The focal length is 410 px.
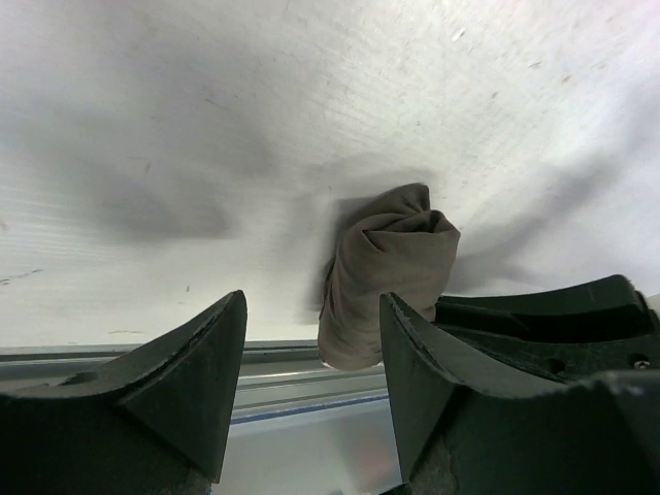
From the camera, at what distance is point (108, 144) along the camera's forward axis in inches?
4.84

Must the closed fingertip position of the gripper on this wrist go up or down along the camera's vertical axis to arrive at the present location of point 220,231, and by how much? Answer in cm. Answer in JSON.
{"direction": "up", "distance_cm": 2.6}

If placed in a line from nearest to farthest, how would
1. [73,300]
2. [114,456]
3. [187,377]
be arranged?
[114,456] → [187,377] → [73,300]

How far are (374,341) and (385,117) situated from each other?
0.337 feet

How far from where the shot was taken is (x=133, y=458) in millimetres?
65

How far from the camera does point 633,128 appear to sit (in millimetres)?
231

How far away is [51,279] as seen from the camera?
0.150 meters

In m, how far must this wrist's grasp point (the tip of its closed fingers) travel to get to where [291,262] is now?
0.051

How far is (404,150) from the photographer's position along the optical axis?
0.173 meters

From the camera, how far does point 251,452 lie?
14.83 inches

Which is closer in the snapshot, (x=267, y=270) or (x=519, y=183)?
(x=267, y=270)

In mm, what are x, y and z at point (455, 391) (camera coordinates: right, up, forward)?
(20, -22, 63)

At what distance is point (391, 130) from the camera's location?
0.163m

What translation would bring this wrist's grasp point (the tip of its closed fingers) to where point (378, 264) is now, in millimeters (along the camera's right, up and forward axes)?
(26, 12, 21)

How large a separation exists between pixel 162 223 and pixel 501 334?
17.4 cm

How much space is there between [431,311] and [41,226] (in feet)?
0.553

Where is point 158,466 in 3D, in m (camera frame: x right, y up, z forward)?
(-0.031, -0.039, 0.073)

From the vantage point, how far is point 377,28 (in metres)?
0.130

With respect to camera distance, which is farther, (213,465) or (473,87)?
(473,87)

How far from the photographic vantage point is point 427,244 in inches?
6.70

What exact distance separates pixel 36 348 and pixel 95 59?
13.0 cm

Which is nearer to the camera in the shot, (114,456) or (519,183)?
(114,456)

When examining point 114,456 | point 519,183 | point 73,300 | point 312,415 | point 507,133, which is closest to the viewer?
point 114,456

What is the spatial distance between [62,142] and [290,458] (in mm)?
414

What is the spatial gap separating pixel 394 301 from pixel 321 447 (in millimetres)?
386

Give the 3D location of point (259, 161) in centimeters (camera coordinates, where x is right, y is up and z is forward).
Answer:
(-2.5, 3.3, 14.9)

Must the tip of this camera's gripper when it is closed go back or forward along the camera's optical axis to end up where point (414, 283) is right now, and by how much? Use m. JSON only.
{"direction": "forward", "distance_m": 0.031}
